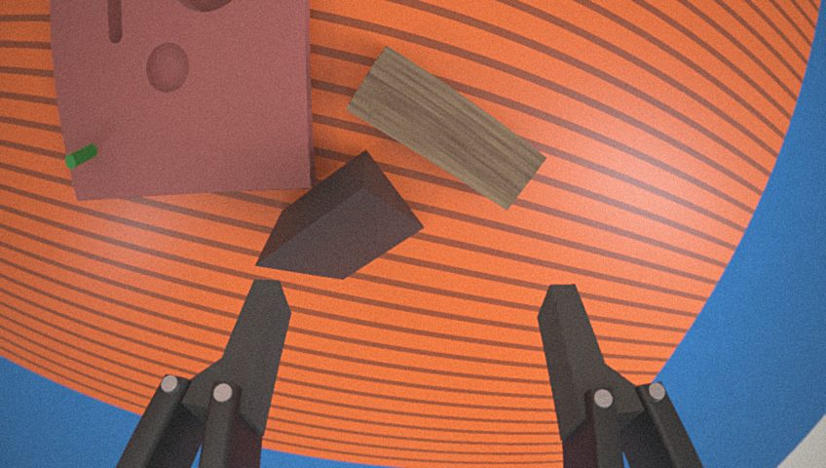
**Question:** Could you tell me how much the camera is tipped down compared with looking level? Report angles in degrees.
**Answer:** Roughly 63°.

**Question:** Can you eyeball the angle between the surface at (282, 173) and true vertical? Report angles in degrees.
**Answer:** Roughly 90°.

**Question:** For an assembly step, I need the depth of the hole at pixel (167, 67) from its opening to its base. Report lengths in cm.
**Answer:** Roughly 0.4 cm.

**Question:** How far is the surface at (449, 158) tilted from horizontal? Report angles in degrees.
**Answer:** Roughly 0°.

